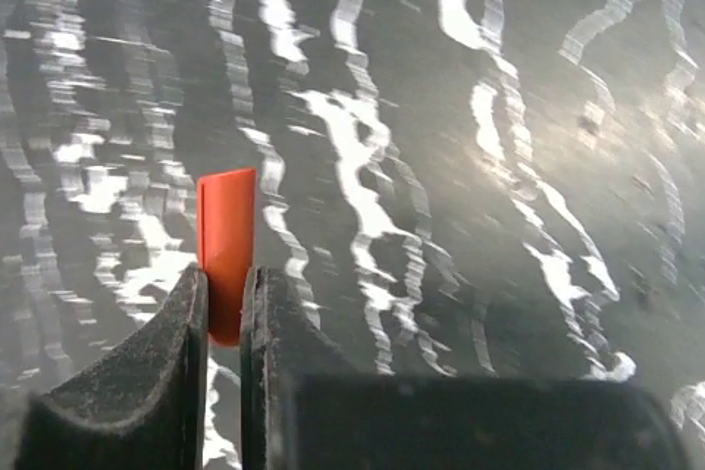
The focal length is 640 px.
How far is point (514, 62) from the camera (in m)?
0.228
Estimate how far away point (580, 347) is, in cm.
21.8
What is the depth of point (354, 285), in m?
0.254
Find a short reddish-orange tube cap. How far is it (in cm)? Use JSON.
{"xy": [228, 223], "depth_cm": 14.1}
